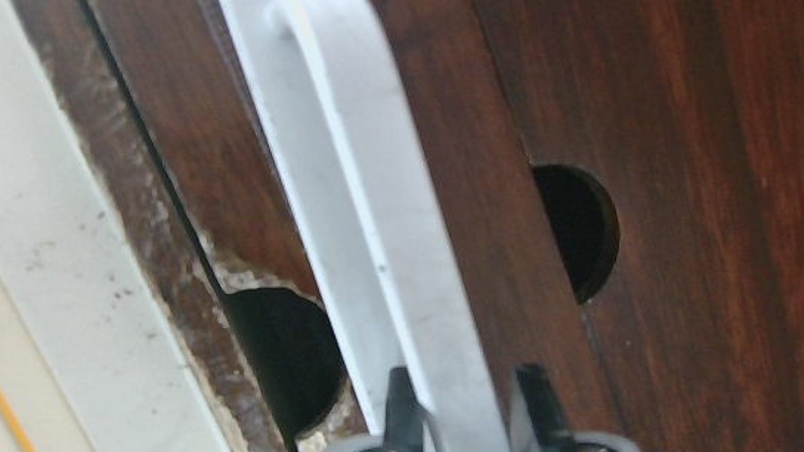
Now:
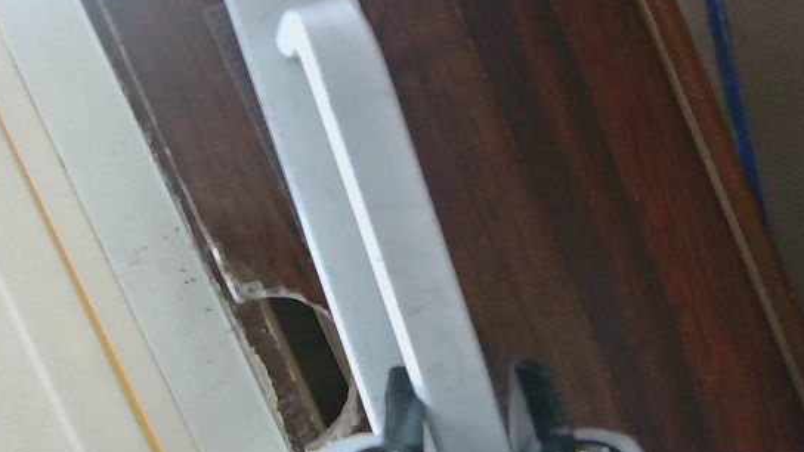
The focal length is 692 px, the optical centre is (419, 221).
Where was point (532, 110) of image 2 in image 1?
[639, 50]
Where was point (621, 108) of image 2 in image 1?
[758, 53]
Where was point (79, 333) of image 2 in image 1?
out of view
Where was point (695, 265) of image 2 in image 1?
out of view
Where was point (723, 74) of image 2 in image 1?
out of view
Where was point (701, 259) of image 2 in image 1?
out of view
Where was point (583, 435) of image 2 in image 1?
on the gripper
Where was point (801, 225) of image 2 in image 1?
out of view
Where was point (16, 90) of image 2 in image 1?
out of view
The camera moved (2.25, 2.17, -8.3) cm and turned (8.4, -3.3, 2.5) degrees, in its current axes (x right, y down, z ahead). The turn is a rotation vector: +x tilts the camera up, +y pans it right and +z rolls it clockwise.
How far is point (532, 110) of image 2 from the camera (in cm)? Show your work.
Same point in image 1: (639, 50)
Lens distortion: small
With the camera's turn undone = (639, 50) rotated by (-8.4, 3.3, -2.5) degrees = (672, 142)
Disparity in x = 672 − 532 = 140 px
Pixels from centre = 672 − 419 = 253 px
Depth = (focal length × move right − pixels from centre × move ahead) / disparity = (692 × 2.25 − 253 × (-8.3)) / 140 = (1557 − (-2099.9)) / 140 = 3656.9 / 140 = 26.1 cm
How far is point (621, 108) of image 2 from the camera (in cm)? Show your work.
Same point in image 1: (758, 53)
Lens distortion: small
With the camera's turn undone = (758, 53) rotated by (-8.4, 3.3, -2.5) degrees = (794, 139)
Disparity in x = 794 − 621 = 173 px
Pixels from centre = 794 − 419 = 375 px
Depth = (focal length × move right − pixels from centre × move ahead) / disparity = (692 × 2.25 − 375 × (-8.3)) / 173 = (1557 − (-3112.5)) / 173 = 4669.5 / 173 = 27.0 cm
